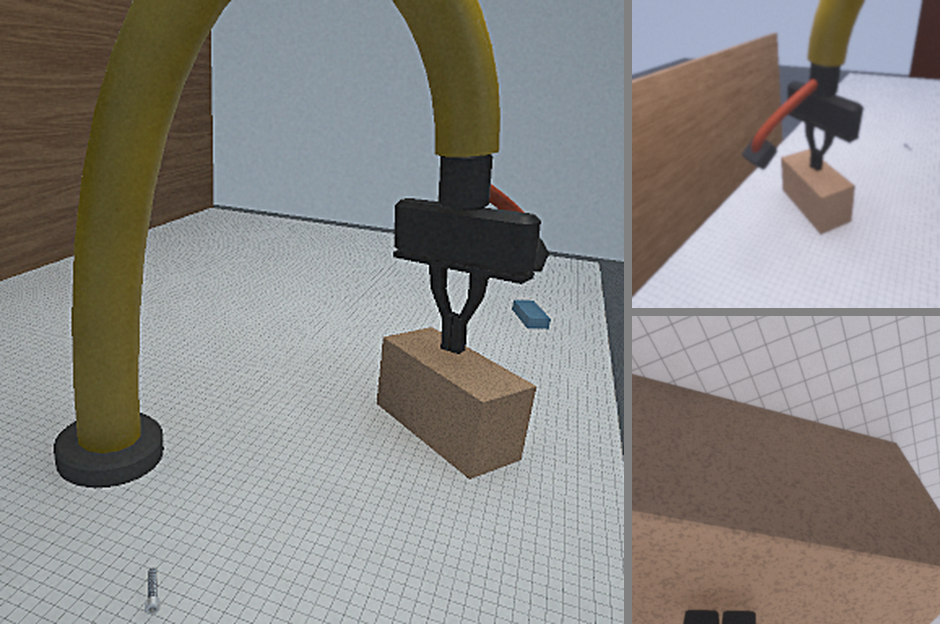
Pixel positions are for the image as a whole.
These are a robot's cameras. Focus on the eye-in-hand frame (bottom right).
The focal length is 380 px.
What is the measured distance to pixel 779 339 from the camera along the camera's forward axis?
148 millimetres

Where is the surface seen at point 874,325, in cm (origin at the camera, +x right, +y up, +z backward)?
(3.4, 5.6, -14.9)

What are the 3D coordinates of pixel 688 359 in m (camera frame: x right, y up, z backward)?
(-0.039, 0.043, -0.148)

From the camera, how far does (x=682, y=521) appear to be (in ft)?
0.311

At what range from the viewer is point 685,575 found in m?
0.107

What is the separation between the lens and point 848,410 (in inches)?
6.68

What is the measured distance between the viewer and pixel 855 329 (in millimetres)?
149

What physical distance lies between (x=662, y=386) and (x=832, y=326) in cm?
7.0

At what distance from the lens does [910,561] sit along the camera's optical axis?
0.374 ft

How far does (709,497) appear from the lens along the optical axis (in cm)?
10.5

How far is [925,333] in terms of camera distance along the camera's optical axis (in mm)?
153
